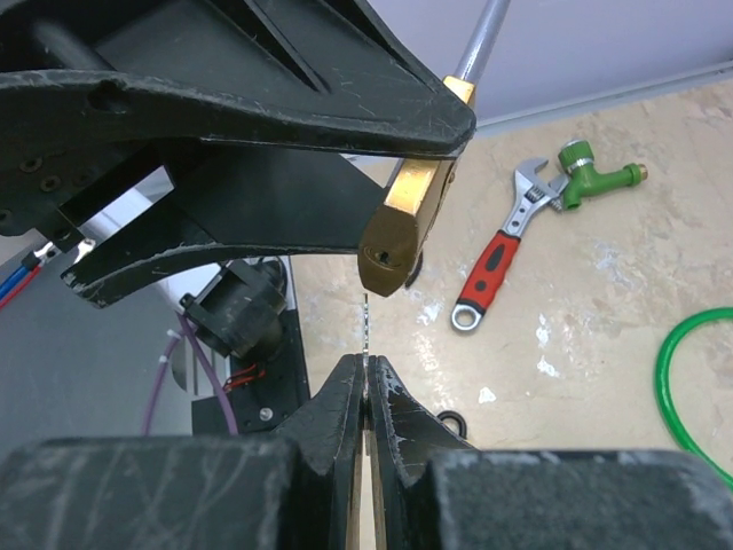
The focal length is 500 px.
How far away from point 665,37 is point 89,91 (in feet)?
2.600

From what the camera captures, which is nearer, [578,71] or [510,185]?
[510,185]

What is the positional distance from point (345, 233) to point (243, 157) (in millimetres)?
48

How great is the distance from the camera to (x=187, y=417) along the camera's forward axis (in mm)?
532

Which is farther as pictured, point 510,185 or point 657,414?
point 510,185

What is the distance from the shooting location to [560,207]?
1.952 ft

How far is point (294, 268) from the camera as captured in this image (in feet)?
2.010

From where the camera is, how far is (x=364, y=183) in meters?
0.181

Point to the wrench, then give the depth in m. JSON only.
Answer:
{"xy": [490, 269], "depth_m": 0.558}

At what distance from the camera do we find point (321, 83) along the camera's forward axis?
0.117 meters

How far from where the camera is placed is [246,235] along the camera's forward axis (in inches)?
6.73

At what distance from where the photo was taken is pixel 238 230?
0.171 metres

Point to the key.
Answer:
(367,327)

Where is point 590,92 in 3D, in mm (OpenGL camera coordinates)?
(332, 270, -731)

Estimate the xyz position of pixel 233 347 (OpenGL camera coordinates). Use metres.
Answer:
(-0.116, -0.063, -0.433)

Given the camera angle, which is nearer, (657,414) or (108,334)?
(657,414)

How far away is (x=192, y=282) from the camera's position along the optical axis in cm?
43.0

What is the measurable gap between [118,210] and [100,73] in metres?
0.358

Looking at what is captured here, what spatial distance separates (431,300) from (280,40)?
469 millimetres
